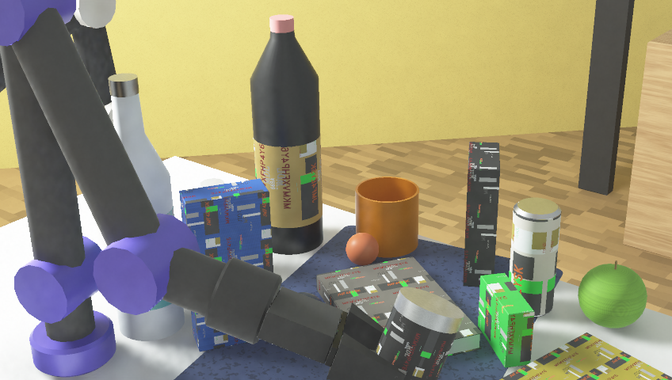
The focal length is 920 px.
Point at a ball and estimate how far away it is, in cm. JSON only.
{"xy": [362, 248], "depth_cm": 117.3}
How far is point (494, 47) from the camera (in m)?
3.393
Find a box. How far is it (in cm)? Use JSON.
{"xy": [481, 211], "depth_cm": 109.9}
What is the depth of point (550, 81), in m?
3.478
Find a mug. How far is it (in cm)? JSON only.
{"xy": [388, 217], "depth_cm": 119.2}
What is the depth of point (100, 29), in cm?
114.3
